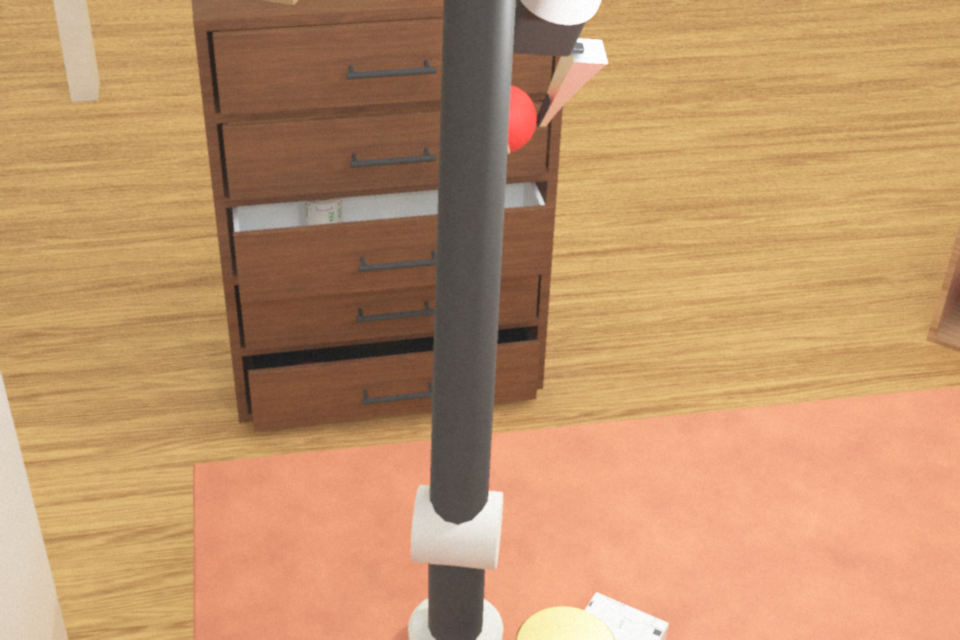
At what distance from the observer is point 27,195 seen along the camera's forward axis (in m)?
3.04

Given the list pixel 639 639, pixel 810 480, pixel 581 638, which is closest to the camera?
pixel 581 638

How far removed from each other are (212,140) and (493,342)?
1216 millimetres

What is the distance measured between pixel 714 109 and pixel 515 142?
238.0 cm

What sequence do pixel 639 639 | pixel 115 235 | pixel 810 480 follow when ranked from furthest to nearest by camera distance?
pixel 115 235, pixel 810 480, pixel 639 639

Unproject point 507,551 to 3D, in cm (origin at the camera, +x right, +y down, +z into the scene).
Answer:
(2.6, 22.3, 124.7)

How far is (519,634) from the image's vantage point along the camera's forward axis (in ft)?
3.29

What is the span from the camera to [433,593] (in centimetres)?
108.4

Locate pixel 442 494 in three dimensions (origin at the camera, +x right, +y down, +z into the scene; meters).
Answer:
(-0.029, 0.137, 1.018)

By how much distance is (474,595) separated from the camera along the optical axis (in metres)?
1.08

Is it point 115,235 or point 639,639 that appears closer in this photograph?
point 639,639

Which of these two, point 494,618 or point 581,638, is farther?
point 494,618

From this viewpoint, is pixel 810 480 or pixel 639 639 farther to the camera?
pixel 810 480

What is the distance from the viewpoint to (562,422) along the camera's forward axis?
95.97 inches

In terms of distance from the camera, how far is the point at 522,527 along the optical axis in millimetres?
1273

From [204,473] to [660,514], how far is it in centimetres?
46.3

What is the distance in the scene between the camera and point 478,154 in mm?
884

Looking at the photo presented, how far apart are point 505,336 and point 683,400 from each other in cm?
37.0

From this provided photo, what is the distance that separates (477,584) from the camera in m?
1.07

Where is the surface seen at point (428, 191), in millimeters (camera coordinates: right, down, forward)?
(-91, -228, 2300)

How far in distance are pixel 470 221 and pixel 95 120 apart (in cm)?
265.7

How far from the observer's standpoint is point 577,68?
114.0cm

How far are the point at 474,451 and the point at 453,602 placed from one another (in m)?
0.16
